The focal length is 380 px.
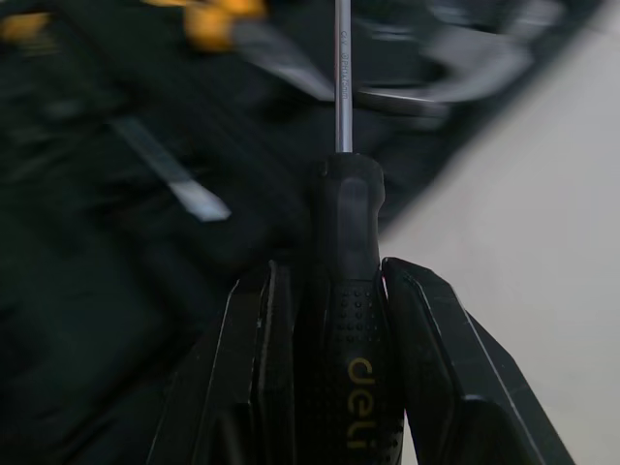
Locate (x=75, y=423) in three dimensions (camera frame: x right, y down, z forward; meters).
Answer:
(-0.086, 0.069, 0.138)

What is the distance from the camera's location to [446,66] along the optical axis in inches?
6.58

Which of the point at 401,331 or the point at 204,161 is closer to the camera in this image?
the point at 401,331

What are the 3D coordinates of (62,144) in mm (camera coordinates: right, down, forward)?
(-115, -42, 175)

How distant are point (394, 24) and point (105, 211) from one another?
0.155m

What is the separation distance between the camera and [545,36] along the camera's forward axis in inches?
6.82

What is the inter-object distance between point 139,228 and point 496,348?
141 mm

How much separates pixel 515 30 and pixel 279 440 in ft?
0.645

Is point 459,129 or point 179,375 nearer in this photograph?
point 179,375

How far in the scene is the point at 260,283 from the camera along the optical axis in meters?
0.078

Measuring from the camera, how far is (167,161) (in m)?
0.165

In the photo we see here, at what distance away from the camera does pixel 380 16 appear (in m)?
0.176

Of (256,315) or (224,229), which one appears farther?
(224,229)

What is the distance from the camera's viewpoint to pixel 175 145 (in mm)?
166

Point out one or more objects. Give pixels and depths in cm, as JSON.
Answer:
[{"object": "black-handled screwdriver", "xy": [343, 252], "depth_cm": 8.8}]

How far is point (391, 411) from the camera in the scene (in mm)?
72

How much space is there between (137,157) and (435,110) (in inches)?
5.20

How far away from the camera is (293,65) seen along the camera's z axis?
17.1 cm
